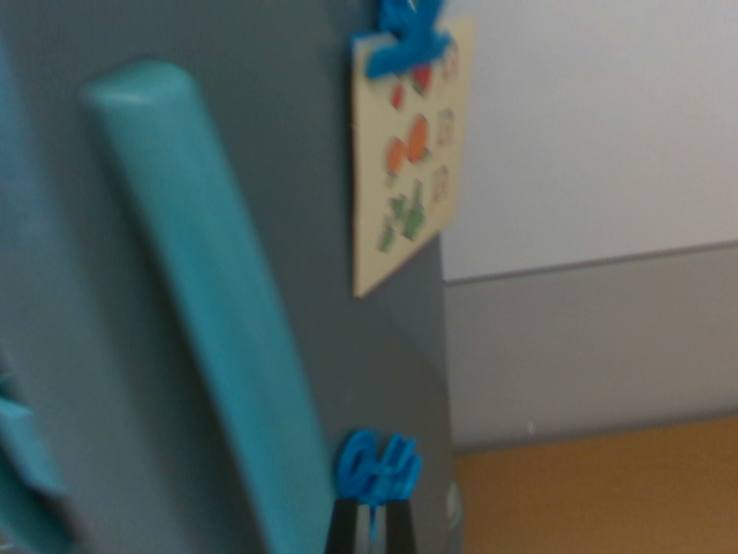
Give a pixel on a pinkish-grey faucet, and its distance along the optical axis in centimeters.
no pinkish-grey faucet in view
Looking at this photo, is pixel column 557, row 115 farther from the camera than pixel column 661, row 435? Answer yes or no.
no
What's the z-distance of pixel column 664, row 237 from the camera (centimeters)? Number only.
44.2
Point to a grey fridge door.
column 311, row 149
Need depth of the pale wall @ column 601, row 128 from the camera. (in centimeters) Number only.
40.4
